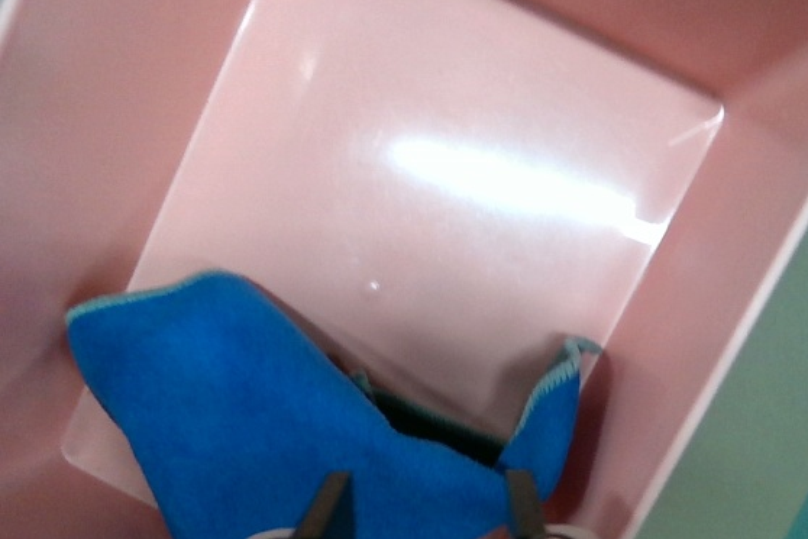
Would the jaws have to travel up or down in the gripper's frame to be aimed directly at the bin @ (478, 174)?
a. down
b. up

b.

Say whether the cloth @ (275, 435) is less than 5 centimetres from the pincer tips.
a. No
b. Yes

a.

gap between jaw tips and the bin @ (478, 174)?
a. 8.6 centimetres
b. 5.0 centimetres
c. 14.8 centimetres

c.

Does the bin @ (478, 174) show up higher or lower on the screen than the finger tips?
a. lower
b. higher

b.

